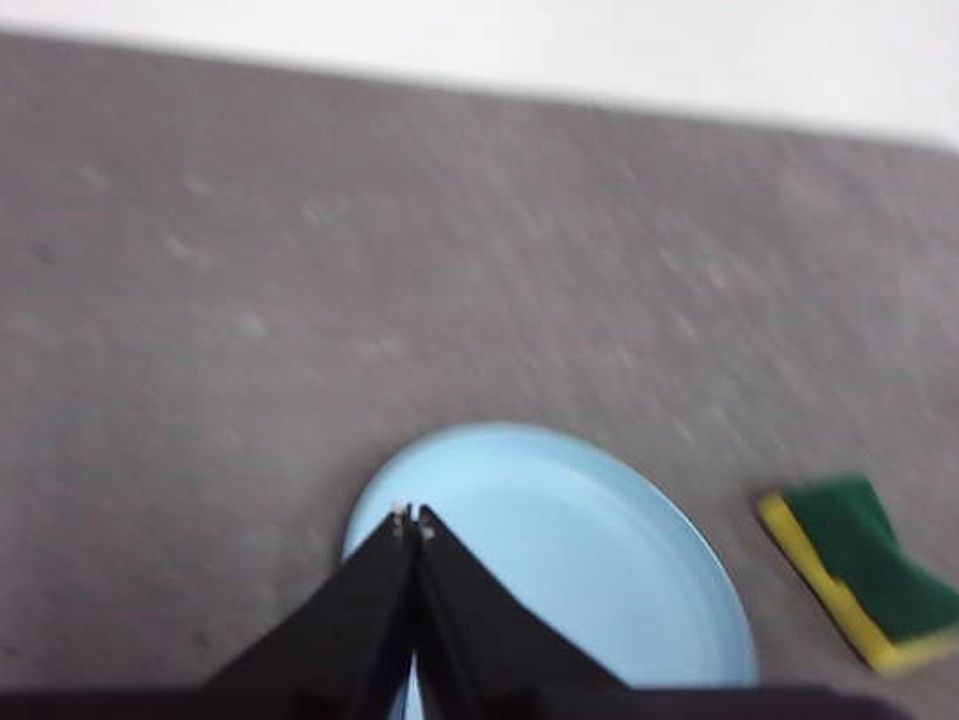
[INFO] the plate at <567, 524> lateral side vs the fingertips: right
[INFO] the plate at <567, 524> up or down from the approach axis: down
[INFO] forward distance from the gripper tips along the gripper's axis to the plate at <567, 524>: 28.0 cm
